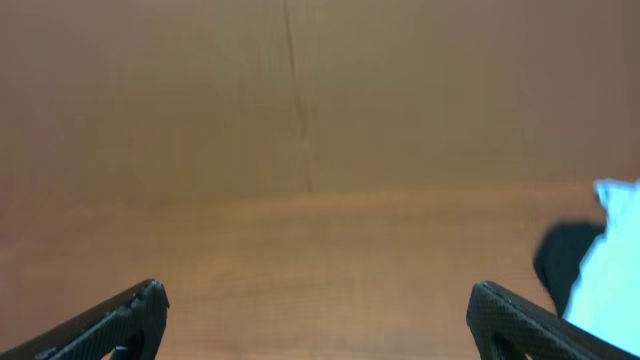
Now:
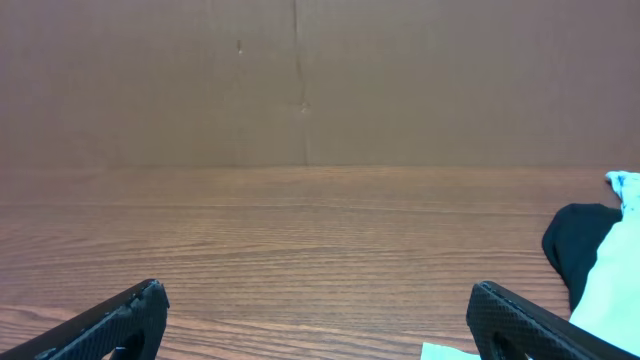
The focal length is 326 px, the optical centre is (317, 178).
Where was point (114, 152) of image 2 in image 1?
[130, 190]
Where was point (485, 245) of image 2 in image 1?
[481, 267]
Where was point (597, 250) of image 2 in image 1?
[579, 266]
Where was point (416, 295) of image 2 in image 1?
[419, 320]
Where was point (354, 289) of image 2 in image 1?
[362, 317]
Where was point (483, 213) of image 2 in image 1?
[479, 234]
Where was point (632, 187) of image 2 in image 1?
[617, 202]
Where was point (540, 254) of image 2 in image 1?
[532, 273]
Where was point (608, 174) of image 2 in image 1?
[596, 190]
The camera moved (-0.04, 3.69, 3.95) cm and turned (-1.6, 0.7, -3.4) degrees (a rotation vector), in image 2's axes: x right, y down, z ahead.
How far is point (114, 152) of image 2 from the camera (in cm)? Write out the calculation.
Match in image 1: (130, 190)
Lens distortion: small
Without the rotation = (130, 190) rotated by (1.6, -0.7, 3.4) degrees = (125, 170)
Disparity in y = 170 - 152 = 18 px
Pixels from centre = 170 - 178 = -8 px
Depth = (focal length * move down - pixels from centre * move ahead) / disparity = (326 * 3.69 - (-8) * 3.95) / 18 = (1202.94 - (-31.6)) / 18 = 1234.54 / 18 = 68.6 cm
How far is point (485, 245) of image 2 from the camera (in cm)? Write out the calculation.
Match in image 1: (481, 267)
Lens distortion: small
Without the rotation = (481, 267) rotated by (1.6, -0.7, 3.4) degrees = (470, 266)
Disparity in y = 266 - 245 = 21 px
Pixels from centre = 266 - 178 = 88 px
Depth = (focal length * move down - pixels from centre * move ahead) / disparity = (326 * 3.69 - 88 * 3.95) / 21 = (1202.94 - 347.6) / 21 = 855.34 / 21 = 40.7 cm
